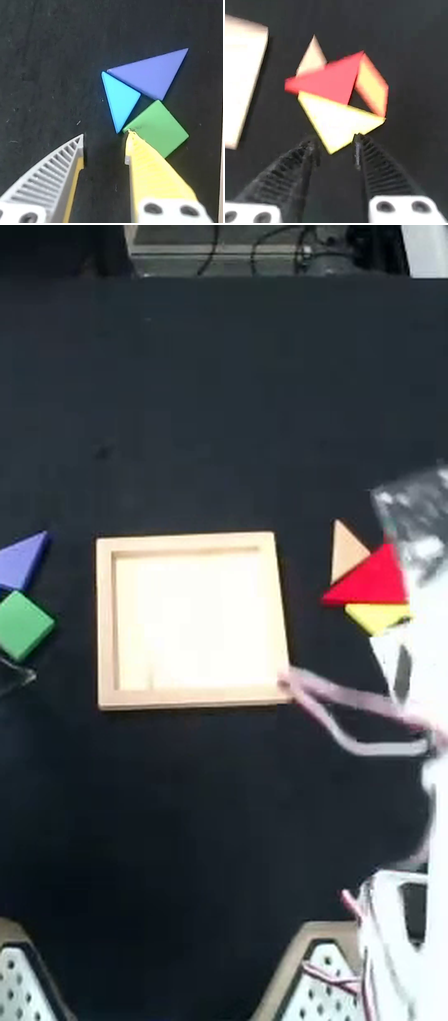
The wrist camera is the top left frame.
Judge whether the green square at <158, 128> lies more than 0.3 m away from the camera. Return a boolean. false
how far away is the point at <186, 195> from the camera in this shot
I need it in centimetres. 8.4 cm
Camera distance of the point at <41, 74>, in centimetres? 16.3 cm
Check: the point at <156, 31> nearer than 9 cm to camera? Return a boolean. false
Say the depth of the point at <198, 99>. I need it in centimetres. 17.1 cm
